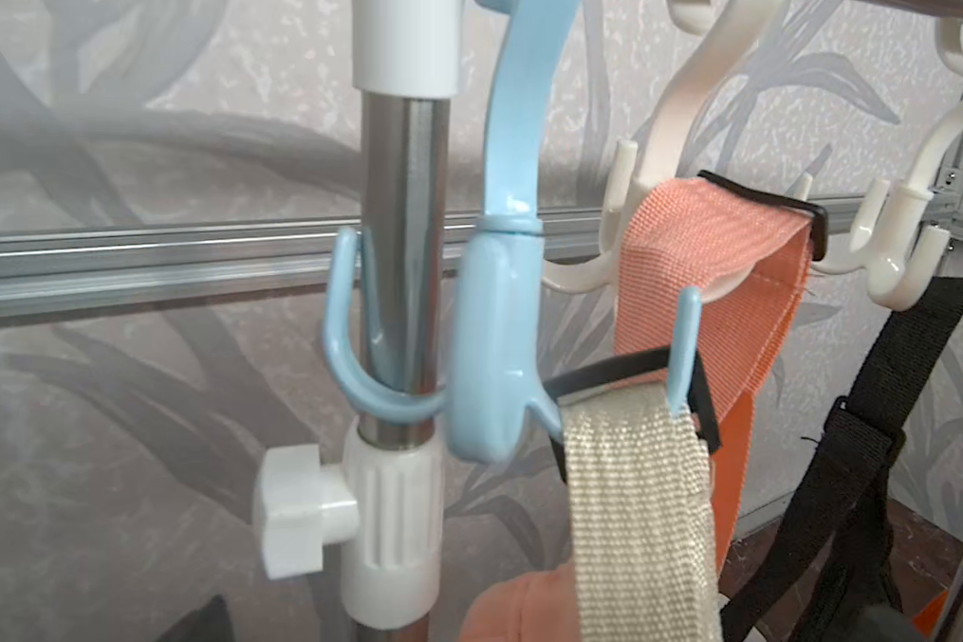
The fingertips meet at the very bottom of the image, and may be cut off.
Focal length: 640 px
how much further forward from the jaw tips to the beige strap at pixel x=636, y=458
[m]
0.052 m
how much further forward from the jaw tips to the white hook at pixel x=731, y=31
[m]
0.106 m
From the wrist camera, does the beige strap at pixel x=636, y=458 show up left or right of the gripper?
Right
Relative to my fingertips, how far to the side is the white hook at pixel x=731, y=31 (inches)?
Right by 1.9 in
